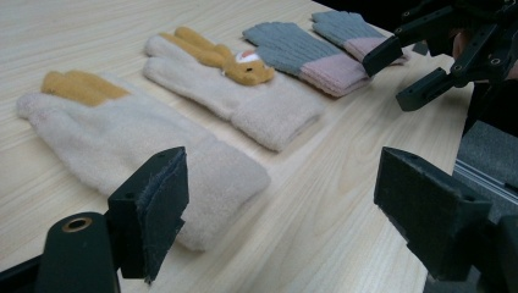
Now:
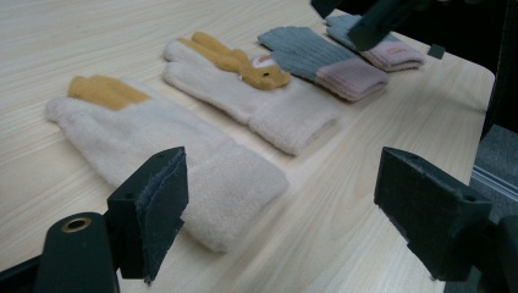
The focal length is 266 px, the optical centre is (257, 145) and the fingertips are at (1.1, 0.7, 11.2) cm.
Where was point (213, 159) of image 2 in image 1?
[192, 155]
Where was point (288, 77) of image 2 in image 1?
[272, 72]
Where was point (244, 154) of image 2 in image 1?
[225, 150]
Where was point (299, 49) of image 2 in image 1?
[284, 44]
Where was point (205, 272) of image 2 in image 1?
[183, 272]
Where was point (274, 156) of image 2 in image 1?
[256, 153]
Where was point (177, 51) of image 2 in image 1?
[159, 46]
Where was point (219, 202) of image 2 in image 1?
[197, 199]
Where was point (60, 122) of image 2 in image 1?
[31, 119]
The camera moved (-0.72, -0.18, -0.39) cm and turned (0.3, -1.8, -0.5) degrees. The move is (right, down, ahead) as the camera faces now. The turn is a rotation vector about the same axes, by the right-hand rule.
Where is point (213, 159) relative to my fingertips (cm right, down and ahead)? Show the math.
In image 1: (192, 155)
Lens distortion: small
Without the rotation = (192, 155) rotated by (-0.3, 1.8, 0.5) degrees = (201, 156)
Disparity in x = 201 - 213 = -12 px
Pixels from centre = 201 - 257 = -56 px
Depth = (focal length × move right - pixels from centre × move ahead) / disparity = (266 × (-0.72) - (-56) × (-0.39)) / (-12) = (-191.52 - 21.84) / (-12) = -213.36 / (-12) = 17.8 cm
Right of the camera = (x - centre x) × depth / focal length = (213 - 257) × 17.8 / 266 = -2.9 cm
Down from the camera = (y - centre y) × depth / focal length = (159 - 145) × 17.8 / 266 = 0.9 cm
Offset = (right, down, depth) - fingertips = (-2.9, 0.9, 17.8) - (1.1, 0.7, 11.2) = (-4.0, 0.2, 6.6) cm
Between the fingers? no
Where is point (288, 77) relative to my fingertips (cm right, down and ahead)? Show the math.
In image 1: (272, 72)
Lens distortion: small
Without the rotation = (272, 72) rotated by (-0.3, 1.8, 0.5) degrees = (281, 73)
Disparity in x = 281 - 288 = -7 px, too small to triangulate
Estimated depth ≈ 26.2 cm
Right of the camera = (x - centre x) × depth / focal length = (288 - 257) × 26.2 / 266 = 3.1 cm
Down from the camera = (y - centre y) × depth / focal length = (77 - 145) × 26.2 / 266 = -6.7 cm
Offset = (right, down, depth) - fingertips = (3.1, -6.7, 26.2) - (1.1, 0.7, 11.2) = (2.0, -7.4, 15.0) cm
Between the fingers? no
